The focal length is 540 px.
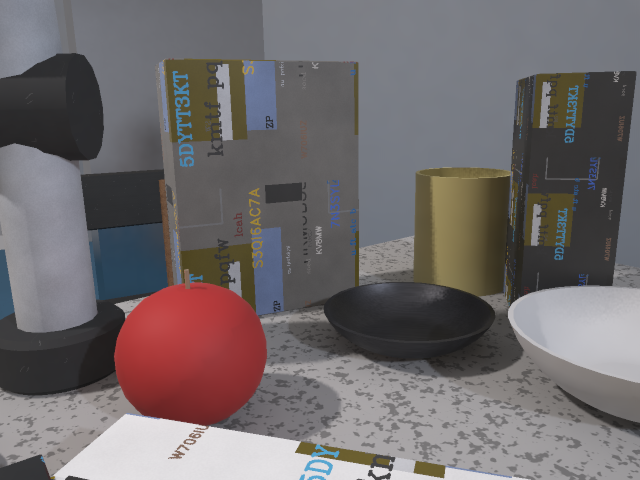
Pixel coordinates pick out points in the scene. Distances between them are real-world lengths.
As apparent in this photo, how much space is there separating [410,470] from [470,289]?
304 mm

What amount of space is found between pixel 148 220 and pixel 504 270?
137.9 centimetres

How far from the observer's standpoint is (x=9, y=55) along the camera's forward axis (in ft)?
0.95

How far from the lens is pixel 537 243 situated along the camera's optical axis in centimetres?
38.7

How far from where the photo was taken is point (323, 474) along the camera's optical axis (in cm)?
19.2

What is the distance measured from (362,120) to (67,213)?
332.5 centimetres

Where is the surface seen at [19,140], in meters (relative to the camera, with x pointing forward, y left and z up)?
(0.302, 0.168, 0.056)

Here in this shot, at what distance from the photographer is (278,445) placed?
0.687 ft

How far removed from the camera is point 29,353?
315mm

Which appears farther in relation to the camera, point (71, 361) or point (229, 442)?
point (71, 361)

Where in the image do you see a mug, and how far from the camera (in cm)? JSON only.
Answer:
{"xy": [461, 228], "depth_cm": 46.6}

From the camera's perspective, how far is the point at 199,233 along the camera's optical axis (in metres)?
0.41

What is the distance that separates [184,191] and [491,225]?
25.8cm

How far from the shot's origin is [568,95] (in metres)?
0.36

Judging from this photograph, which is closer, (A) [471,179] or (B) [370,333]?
(B) [370,333]

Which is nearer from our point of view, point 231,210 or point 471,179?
point 231,210

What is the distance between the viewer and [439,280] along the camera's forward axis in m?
0.49

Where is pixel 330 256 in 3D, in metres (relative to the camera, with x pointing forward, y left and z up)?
(0.459, -0.009, -0.014)
